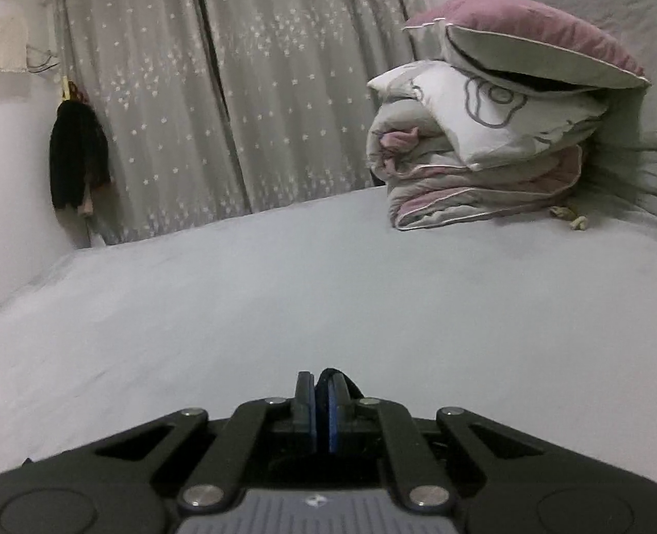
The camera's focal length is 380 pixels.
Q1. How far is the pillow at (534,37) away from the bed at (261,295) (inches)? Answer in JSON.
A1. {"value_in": 25.7}

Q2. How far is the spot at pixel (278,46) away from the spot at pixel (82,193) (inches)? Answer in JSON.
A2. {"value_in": 66.3}

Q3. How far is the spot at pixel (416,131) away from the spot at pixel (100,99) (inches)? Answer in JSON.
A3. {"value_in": 102.6}

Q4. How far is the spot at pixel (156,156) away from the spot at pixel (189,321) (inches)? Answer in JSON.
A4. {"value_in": 88.7}

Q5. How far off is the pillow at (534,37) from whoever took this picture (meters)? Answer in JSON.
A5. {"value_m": 0.489}

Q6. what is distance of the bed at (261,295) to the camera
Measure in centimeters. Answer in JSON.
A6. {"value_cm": 64.4}

